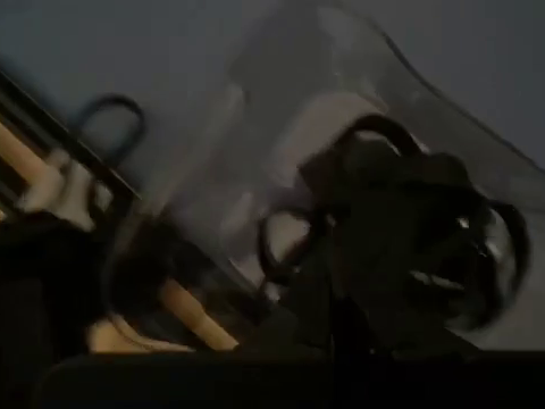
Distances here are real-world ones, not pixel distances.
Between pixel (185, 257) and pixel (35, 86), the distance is 171 millimeters.
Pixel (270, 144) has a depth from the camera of 249 millimeters.
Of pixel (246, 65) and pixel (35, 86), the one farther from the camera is pixel (35, 86).
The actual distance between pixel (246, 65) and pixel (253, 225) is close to 108 millimeters.
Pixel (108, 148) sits 278 millimeters from the camera.
